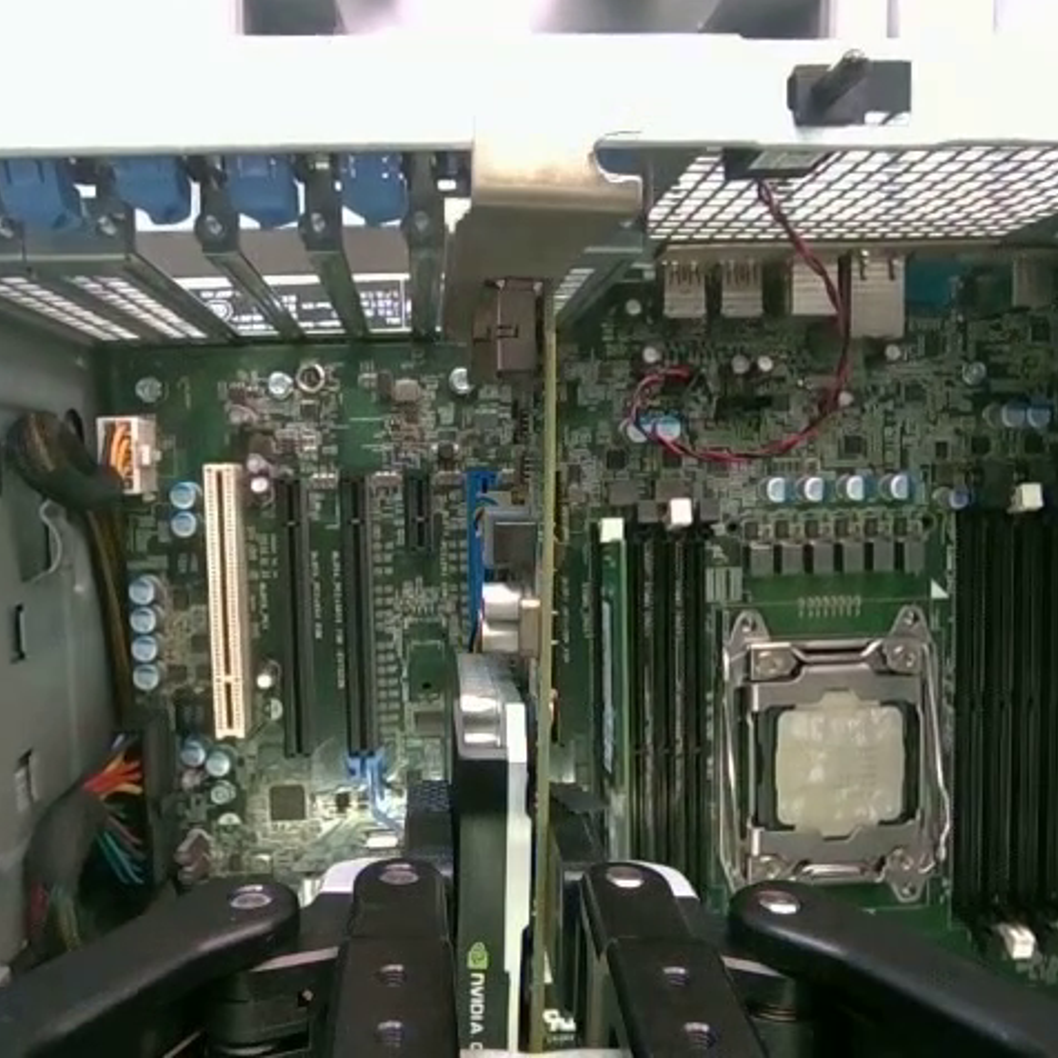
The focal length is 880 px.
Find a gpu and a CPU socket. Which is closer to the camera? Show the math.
Gpu: at (494, 736), depth ≈ 13.0 cm
CPU socket: at (836, 759), depth ≈ 28.8 cm
Depths: 13.0 < 28.8
Closer to the camera: gpu
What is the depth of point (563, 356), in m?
0.284
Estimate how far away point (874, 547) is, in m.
0.285
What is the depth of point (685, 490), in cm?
28.6
